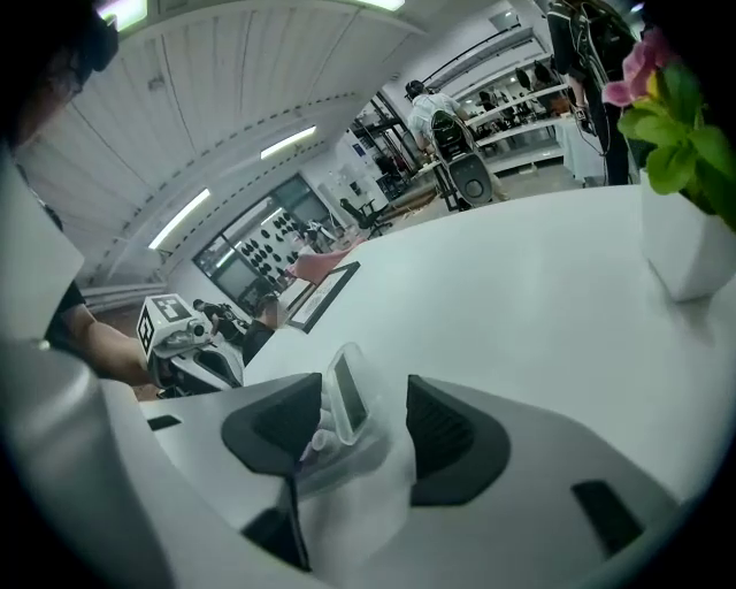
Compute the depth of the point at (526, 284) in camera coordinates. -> 126 mm.
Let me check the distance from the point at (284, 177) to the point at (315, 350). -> 4969 mm.
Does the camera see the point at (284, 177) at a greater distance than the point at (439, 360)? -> Yes.
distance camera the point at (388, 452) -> 106 mm.
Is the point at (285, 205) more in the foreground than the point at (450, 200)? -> No.
